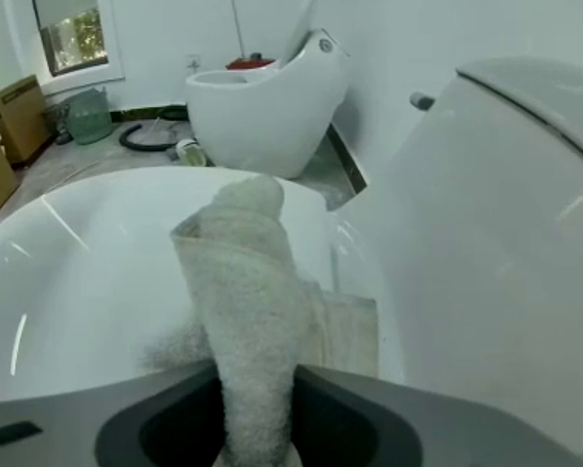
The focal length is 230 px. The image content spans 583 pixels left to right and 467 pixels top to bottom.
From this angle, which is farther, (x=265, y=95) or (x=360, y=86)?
(x=360, y=86)

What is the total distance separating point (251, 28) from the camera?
122.4cm

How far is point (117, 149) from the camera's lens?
1188 mm

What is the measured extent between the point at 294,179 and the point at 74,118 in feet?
5.056

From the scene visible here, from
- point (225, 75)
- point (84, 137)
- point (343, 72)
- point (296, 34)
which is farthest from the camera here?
point (84, 137)

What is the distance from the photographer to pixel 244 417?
0.071m

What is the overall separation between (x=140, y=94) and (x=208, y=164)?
3.474 ft

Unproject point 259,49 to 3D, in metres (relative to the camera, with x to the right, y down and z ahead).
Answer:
(-0.183, -1.259, 1.334)

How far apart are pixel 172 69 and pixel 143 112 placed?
0.413 metres

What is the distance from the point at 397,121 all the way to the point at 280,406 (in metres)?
0.954

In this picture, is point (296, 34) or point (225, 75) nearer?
point (296, 34)

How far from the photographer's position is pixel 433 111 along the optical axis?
0.709ft

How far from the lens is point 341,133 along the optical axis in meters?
1.322

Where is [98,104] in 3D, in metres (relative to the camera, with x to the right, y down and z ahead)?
(-1.311, -0.929, 1.160)

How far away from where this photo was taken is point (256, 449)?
0.070m

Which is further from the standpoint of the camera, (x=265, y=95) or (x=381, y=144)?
(x=381, y=144)

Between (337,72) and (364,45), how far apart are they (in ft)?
1.429

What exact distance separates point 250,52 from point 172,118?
0.724 meters

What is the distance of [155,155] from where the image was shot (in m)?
1.160

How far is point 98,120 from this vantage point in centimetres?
119.7

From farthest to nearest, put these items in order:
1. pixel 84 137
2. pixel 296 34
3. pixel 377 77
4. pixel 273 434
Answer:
pixel 84 137 → pixel 377 77 → pixel 296 34 → pixel 273 434

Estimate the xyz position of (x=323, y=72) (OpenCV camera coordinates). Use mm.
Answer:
(128, -574, 741)

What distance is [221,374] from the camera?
3.10 inches
